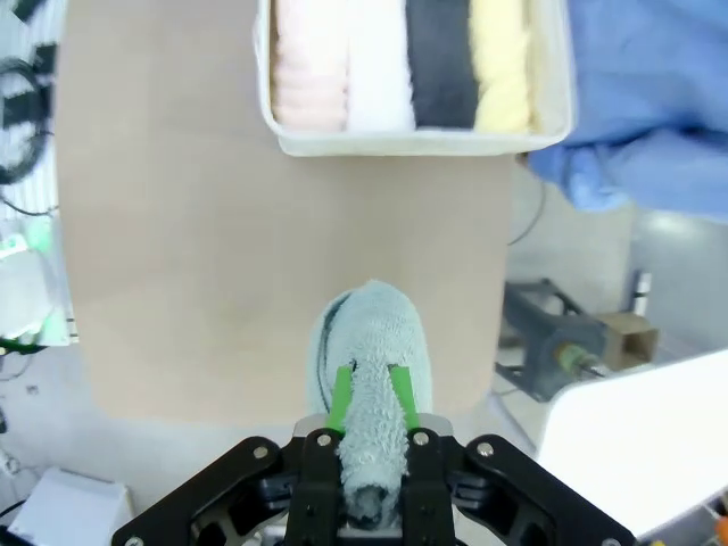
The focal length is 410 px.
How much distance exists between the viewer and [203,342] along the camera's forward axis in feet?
1.678

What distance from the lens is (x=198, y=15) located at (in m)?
0.393

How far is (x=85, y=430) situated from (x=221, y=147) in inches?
67.64

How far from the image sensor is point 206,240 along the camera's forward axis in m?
0.475

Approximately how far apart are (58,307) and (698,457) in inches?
61.86

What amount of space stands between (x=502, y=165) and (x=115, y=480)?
2.062 metres

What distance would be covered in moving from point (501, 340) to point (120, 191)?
1.458 metres

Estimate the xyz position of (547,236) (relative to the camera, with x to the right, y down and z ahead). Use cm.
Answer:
(71.0, -18.3, 149.0)

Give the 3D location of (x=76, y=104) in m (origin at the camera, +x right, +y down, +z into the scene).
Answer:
(-0.370, -0.230, 0.400)

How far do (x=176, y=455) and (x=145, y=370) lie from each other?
1.331 meters

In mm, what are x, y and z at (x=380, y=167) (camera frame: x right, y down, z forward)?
(18, -137, 476)

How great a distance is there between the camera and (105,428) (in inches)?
58.54

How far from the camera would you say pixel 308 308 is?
515 millimetres

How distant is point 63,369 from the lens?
54.83 inches

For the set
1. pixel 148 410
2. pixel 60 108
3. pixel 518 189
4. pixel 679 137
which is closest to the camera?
pixel 679 137

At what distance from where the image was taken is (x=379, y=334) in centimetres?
15.6

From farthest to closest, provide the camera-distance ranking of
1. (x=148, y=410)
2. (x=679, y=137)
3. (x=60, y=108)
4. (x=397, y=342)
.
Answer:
(x=148, y=410), (x=60, y=108), (x=679, y=137), (x=397, y=342)

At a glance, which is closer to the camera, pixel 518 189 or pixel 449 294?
pixel 449 294

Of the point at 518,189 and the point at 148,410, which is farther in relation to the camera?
the point at 518,189

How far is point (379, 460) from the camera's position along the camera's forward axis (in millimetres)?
95

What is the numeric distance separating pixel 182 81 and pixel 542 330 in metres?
1.148

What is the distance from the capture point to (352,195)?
1.578 feet

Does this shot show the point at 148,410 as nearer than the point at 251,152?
No
